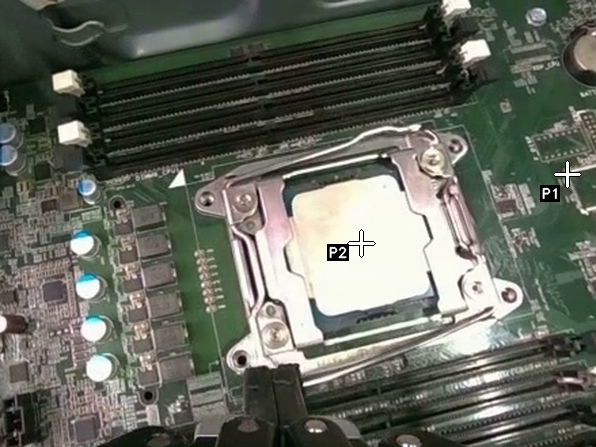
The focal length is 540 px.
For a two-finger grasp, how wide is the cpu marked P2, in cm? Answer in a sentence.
Edge to edge, the cpu marked P2 spans 4.7 cm.

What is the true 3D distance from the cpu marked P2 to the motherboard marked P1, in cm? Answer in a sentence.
The motherboard marked P1 lies at a distance from the cpu marked P2 of about 8.6 cm.

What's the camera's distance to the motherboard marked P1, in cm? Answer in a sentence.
The motherboard marked P1 has a depth from the camera of 20.0 cm.

